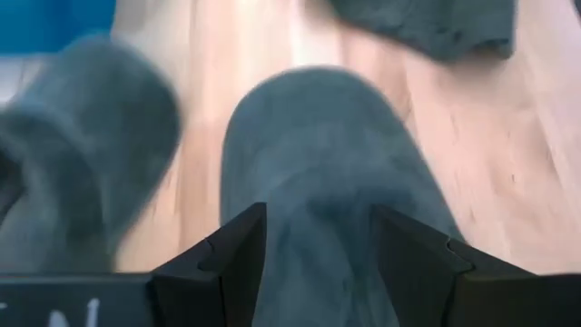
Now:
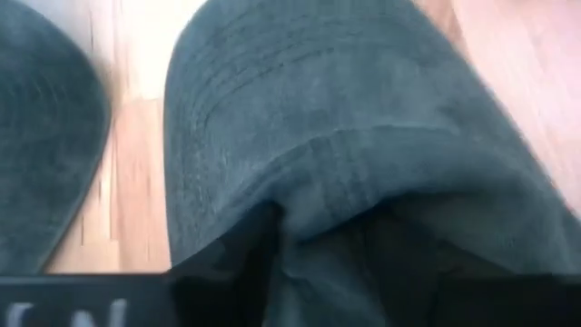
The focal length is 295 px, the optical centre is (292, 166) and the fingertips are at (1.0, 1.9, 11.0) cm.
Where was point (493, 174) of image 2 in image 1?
[407, 195]
